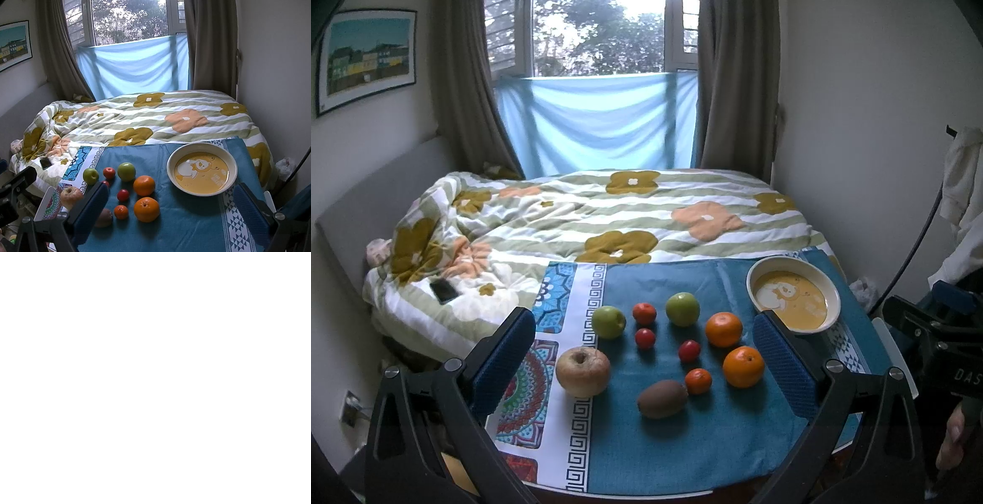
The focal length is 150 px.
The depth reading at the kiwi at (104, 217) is 284 millimeters.
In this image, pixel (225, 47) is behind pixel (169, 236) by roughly 964 millimeters.
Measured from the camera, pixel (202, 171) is 398 millimeters away.
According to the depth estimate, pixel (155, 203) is 301 millimeters from the camera.
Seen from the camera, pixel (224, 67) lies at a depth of 1341 millimeters.
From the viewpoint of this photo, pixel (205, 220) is 277 millimeters away.
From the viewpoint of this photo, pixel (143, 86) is 1704 millimeters away.
